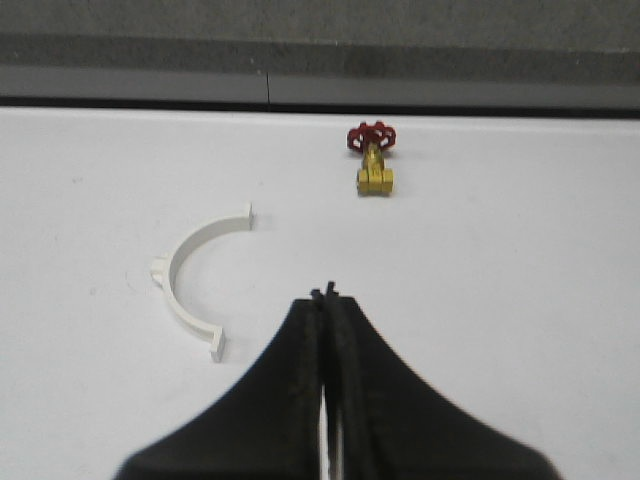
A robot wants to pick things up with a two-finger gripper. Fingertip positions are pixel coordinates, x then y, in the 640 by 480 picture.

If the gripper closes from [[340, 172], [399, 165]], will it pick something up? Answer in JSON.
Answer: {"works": true}

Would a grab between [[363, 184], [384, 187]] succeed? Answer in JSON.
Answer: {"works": false, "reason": "too_narrow"}

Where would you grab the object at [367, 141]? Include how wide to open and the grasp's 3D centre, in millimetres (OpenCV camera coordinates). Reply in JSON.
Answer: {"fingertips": [[348, 165], [394, 162]], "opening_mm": 48, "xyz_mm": [52, -55, 501]}

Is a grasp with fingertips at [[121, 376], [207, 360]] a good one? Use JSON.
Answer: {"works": false, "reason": "finger_hits_object"}

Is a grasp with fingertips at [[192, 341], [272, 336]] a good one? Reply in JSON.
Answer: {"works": false, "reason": "off_balance"}

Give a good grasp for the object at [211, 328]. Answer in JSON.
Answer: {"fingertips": [[133, 253], [209, 257]]}

